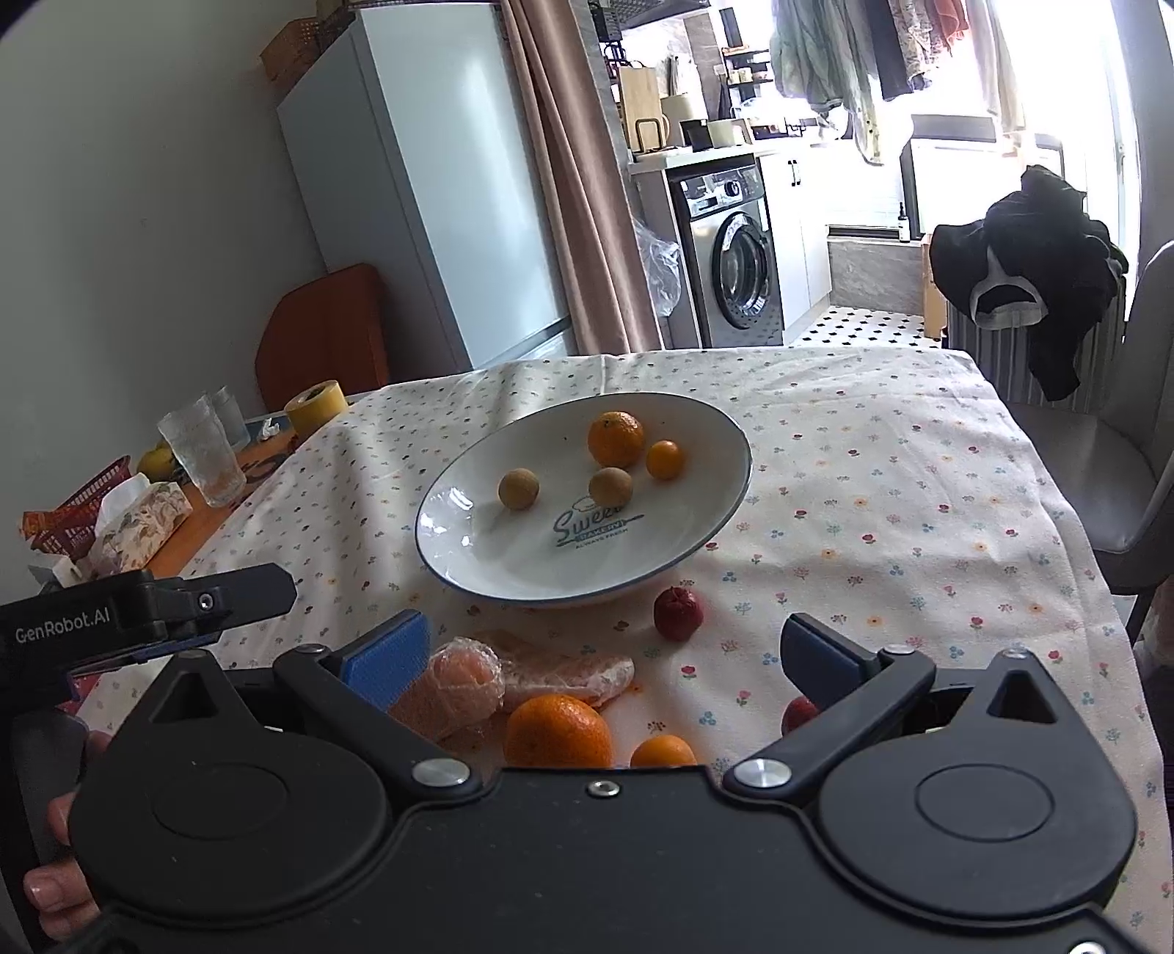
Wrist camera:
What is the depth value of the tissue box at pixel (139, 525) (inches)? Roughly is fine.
About 18 inches
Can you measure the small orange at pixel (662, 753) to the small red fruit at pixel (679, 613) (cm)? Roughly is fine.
About 8 centimeters
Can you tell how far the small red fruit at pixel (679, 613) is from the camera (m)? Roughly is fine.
About 0.25 meters
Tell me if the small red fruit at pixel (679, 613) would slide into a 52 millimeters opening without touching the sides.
Yes
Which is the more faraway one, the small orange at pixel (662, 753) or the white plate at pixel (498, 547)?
The white plate
